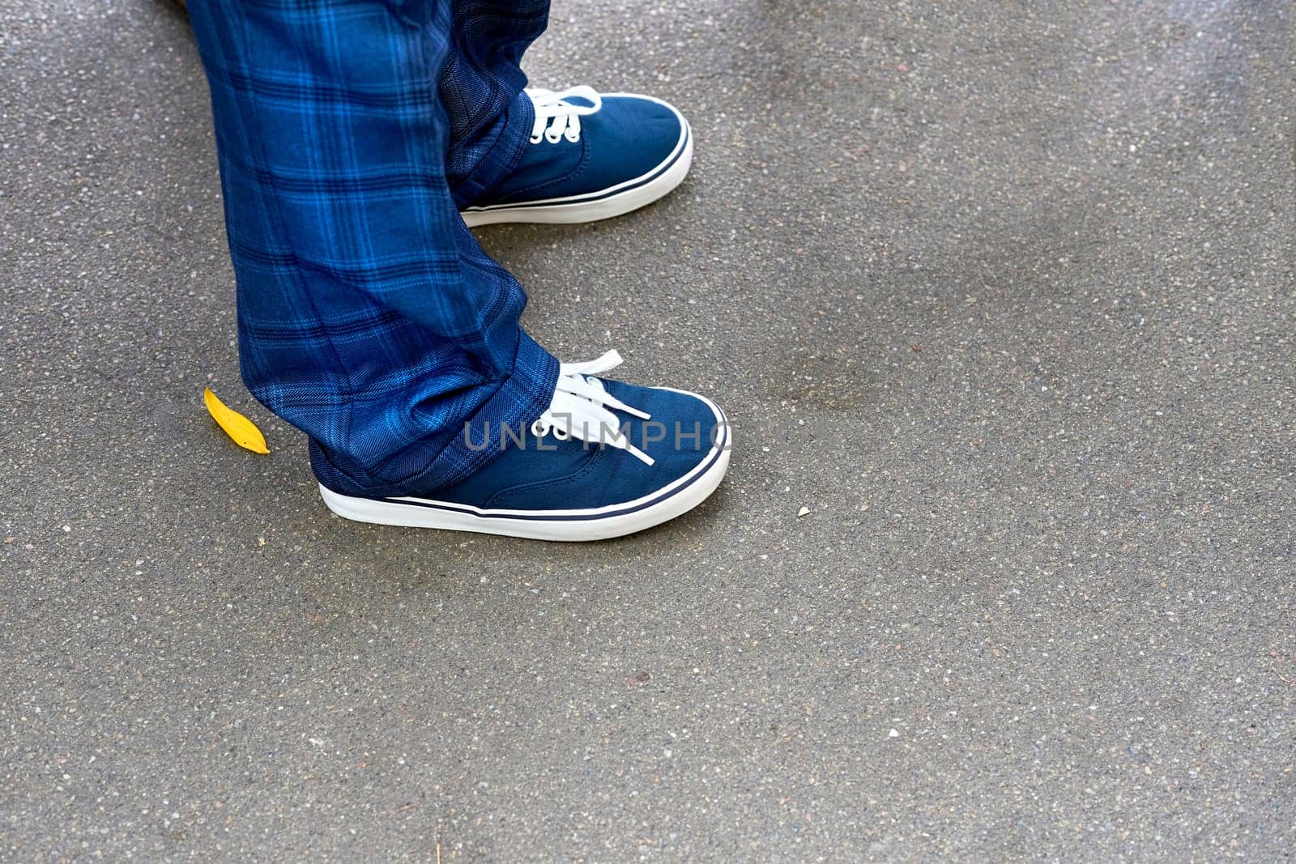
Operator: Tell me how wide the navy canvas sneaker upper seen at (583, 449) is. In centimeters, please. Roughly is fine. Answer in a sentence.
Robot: The real-world width of the navy canvas sneaker upper seen at (583, 449) is close to 10 centimeters.
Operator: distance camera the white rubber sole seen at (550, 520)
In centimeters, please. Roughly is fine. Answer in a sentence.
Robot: The picture puts the white rubber sole seen at (550, 520) at a depth of 114 centimeters.
